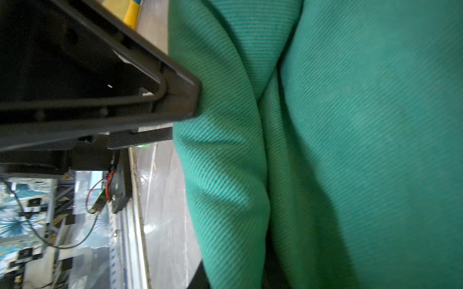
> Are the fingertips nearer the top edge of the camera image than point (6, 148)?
no
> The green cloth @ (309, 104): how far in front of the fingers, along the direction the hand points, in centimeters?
1.4
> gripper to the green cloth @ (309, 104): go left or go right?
right
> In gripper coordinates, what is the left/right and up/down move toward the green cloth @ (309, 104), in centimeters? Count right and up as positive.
3.5, 6.9
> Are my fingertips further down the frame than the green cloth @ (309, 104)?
yes
